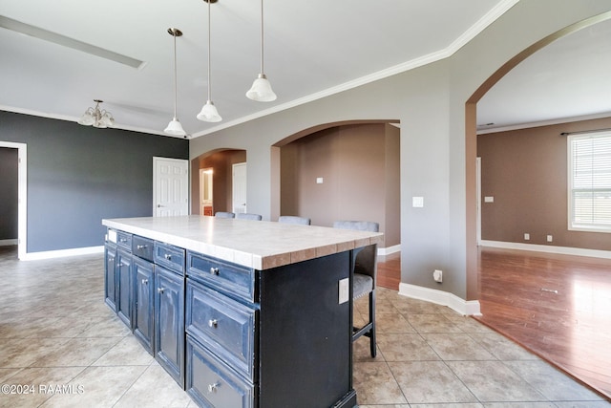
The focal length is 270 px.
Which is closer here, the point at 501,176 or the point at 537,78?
the point at 537,78

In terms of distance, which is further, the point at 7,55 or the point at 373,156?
the point at 373,156

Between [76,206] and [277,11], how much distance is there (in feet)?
18.2

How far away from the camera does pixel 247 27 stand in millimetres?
2465

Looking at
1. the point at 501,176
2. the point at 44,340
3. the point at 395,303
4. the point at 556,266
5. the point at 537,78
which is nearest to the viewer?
the point at 44,340

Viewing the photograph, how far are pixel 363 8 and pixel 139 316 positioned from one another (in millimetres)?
2970

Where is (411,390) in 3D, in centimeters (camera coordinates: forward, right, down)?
(162, 64, 111)

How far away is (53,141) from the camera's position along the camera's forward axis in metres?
5.12

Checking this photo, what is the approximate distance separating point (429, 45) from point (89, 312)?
4.33 metres

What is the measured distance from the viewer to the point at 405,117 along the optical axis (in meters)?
3.12

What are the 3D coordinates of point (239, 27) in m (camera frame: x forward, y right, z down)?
(2.46, -0.60, -1.60)

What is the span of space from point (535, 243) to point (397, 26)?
19.0 feet

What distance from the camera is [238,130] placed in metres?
5.41

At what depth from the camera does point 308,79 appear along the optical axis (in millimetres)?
3562

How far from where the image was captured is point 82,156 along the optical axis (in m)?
5.41

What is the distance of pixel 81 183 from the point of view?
5410 millimetres

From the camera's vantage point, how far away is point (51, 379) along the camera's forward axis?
5.64 feet

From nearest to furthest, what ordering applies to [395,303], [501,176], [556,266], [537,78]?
[395,303], [537,78], [556,266], [501,176]

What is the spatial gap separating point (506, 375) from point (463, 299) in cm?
96

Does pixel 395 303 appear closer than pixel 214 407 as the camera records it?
No

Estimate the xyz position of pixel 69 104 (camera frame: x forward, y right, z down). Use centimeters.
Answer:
(453, -393, -165)

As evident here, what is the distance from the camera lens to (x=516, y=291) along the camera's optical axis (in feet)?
10.8

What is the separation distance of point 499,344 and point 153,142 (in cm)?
702
